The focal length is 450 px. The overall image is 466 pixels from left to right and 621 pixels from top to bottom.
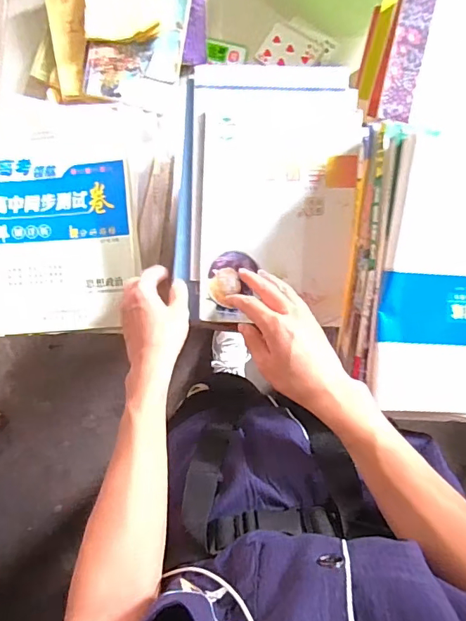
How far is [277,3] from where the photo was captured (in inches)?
29.00

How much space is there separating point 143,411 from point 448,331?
1.076 ft

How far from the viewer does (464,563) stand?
32.1 cm

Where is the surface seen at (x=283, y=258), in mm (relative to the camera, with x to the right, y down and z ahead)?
(63, -63, 557)

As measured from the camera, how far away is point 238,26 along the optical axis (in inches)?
29.45

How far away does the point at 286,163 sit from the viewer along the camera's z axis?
21.66 inches

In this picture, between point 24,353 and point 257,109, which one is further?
point 24,353

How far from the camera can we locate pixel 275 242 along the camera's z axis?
55.5 cm

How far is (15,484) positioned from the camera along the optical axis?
4.427 feet

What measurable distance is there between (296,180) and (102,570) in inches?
17.96

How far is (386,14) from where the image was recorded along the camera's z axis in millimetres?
594

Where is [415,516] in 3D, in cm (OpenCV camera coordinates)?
(14.7, 16.7, 34.7)

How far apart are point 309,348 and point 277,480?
0.13 metres

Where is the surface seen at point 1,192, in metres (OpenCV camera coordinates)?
(-0.310, -0.156, 0.618)

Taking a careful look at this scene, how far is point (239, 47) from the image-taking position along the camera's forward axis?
0.72m

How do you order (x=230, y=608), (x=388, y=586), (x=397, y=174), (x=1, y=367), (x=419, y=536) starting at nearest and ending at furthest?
(x=388, y=586) < (x=230, y=608) < (x=419, y=536) < (x=397, y=174) < (x=1, y=367)

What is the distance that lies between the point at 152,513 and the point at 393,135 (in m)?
0.44

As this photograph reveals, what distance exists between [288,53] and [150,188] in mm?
297

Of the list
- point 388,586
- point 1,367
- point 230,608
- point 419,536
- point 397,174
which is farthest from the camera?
point 1,367

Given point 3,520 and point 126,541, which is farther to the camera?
point 3,520

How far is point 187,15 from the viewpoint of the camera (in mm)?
704

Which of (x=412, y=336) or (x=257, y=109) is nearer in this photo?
(x=412, y=336)

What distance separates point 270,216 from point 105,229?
0.742 ft
